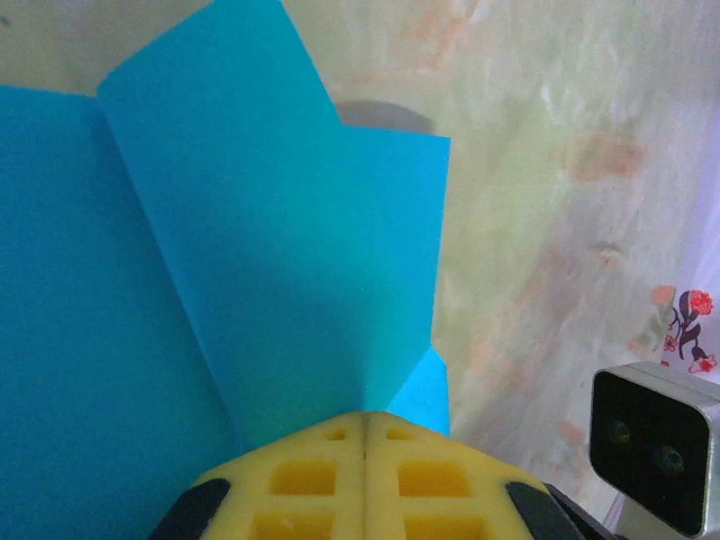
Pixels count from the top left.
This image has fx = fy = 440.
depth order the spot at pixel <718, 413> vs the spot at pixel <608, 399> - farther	the spot at pixel <608, 399>
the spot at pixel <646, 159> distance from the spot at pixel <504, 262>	193 millimeters
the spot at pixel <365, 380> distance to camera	90 millimeters
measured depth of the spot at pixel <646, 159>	272 millimeters
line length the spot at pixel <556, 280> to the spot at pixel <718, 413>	73 millimeters
